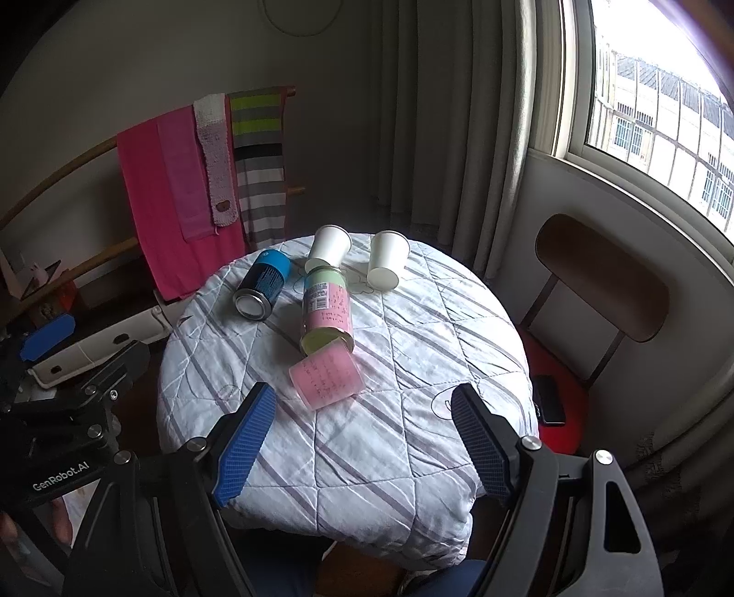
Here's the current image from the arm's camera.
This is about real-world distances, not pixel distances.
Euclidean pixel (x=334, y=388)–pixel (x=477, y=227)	846 mm
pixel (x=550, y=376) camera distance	648 mm
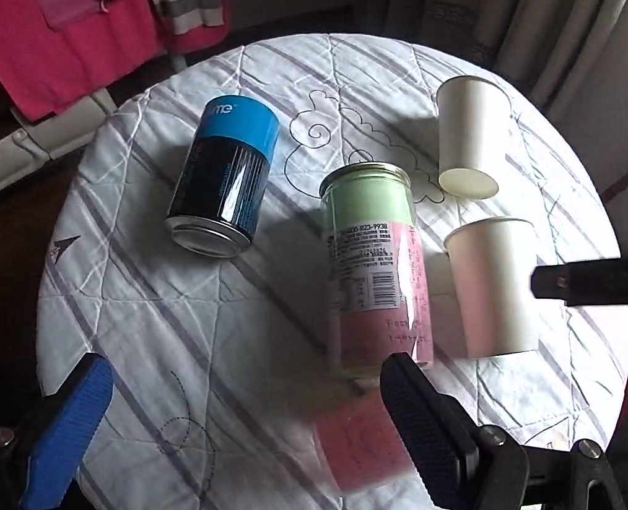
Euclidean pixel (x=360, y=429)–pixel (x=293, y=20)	1580 mm
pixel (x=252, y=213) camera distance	259 mm
